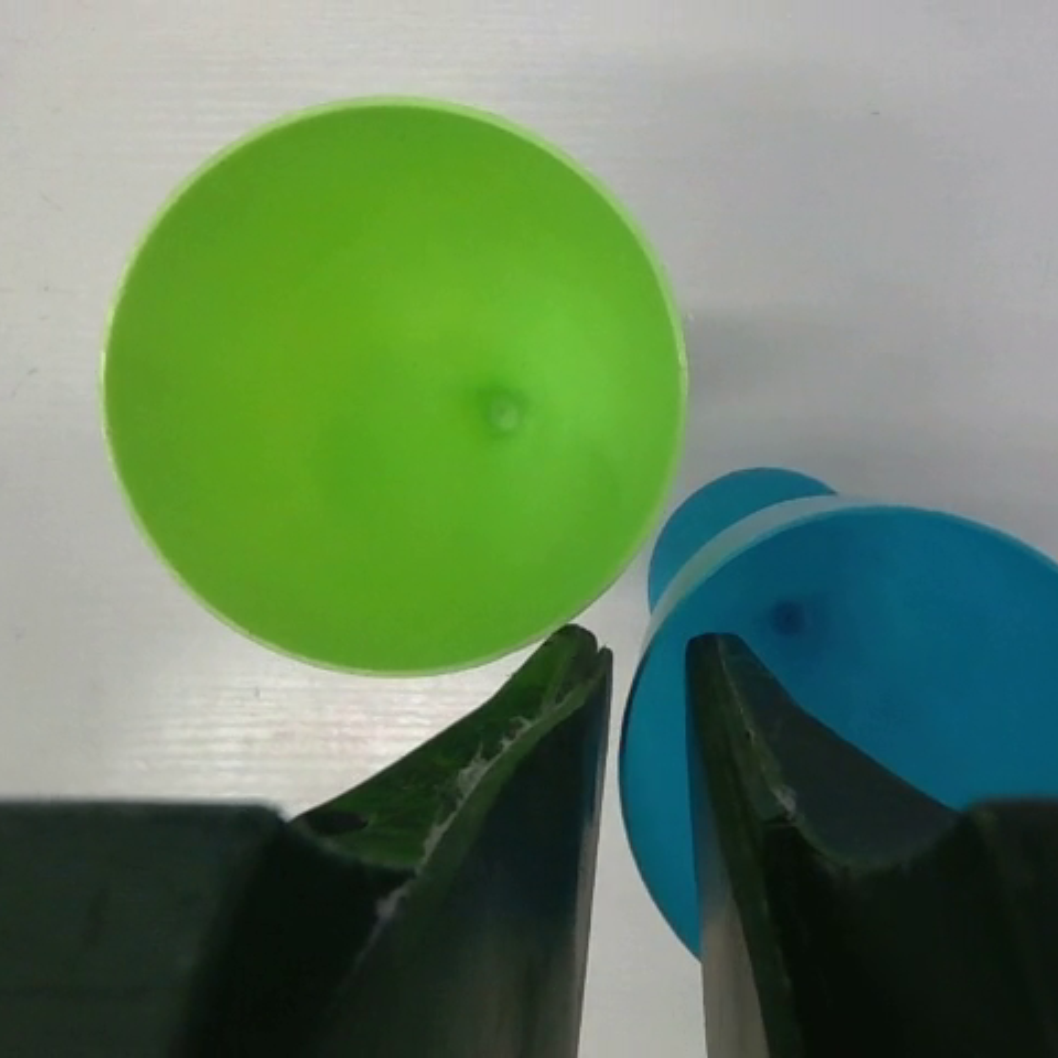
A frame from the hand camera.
Question: Starting at the middle of the photo, does the path to the blue cup at (924, 629) head away from or towards the left border?
Answer: away from

Question: In a coordinate system for this image where y increases upward, would the green cup at (397, 362) get a higher y value than the blue cup at (924, 629)?
Answer: yes

Question: To push the blue cup at (924, 629) closer to the green cup at (397, 362), which way in the camera image should the gripper shove it, left or right?
Answer: left

Question: If each object's y is its pixel distance from the top edge of the image, which is farther from zero, the blue cup at (924, 629) or the green cup at (397, 362)?
Answer: the blue cup

